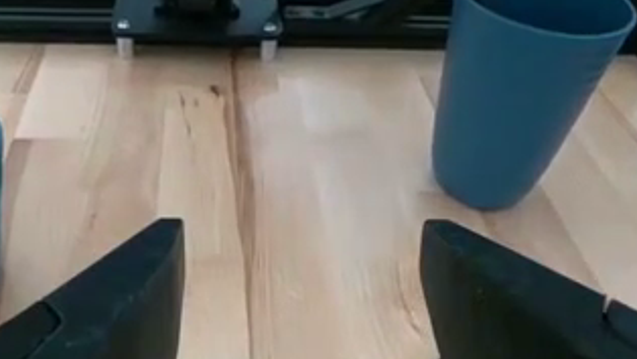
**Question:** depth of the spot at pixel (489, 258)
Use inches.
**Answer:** About 3.6 inches from the camera.

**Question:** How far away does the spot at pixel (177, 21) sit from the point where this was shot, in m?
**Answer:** Somewhere near 0.475 metres.

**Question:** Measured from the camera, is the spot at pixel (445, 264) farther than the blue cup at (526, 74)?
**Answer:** no

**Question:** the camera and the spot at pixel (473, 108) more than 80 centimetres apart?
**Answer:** no

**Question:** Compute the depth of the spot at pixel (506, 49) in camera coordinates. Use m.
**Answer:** Depth: 0.315 metres.

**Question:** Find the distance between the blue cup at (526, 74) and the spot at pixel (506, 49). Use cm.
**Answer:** My estimate is 1.6 centimetres.

